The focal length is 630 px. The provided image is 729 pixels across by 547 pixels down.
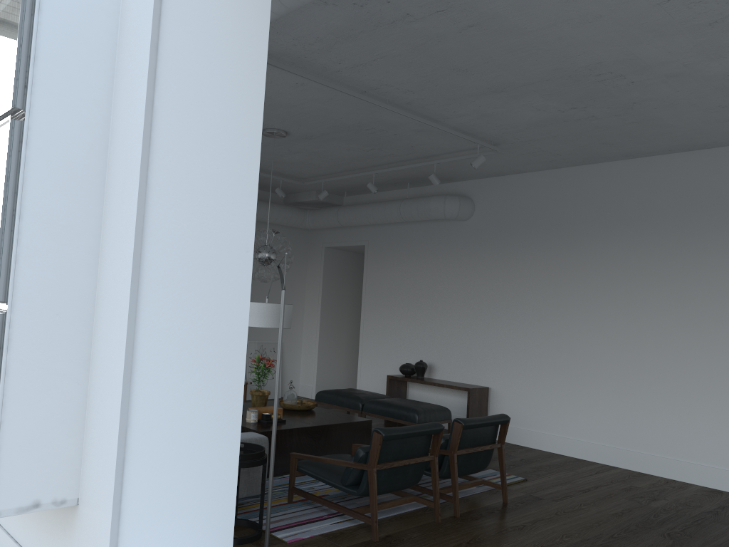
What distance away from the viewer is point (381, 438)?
4.05 meters

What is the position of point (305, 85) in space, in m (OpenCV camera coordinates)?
(-0.47, -1.51, 5.06)

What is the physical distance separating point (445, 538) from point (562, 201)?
438 cm

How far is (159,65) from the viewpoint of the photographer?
167 centimetres

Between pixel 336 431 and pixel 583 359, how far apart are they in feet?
9.55

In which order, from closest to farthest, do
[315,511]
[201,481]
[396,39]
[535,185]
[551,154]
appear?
[201,481] < [396,39] < [315,511] < [551,154] < [535,185]

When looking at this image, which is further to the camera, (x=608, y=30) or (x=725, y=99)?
(x=725, y=99)

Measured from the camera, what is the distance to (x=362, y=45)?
424cm

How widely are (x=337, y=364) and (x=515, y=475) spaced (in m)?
4.87

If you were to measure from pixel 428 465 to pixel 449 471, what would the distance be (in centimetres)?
17

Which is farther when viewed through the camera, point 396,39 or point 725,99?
point 725,99

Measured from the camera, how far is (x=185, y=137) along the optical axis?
67.8 inches

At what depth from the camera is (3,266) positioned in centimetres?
248

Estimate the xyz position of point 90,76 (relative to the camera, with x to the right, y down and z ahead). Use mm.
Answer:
(-1165, -838, 2688)

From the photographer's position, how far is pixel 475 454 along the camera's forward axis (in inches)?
193

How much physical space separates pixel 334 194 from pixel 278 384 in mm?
6657

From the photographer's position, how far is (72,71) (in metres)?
2.63

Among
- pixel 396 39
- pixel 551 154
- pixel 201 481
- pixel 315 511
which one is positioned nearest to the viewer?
pixel 201 481

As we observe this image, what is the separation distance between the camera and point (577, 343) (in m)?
6.95

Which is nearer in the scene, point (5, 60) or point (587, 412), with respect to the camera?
point (587, 412)

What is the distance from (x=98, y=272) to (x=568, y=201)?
18.7ft

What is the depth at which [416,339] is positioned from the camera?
864 centimetres

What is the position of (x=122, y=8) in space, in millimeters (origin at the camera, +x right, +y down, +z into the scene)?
(-1064, -1160, 2770)
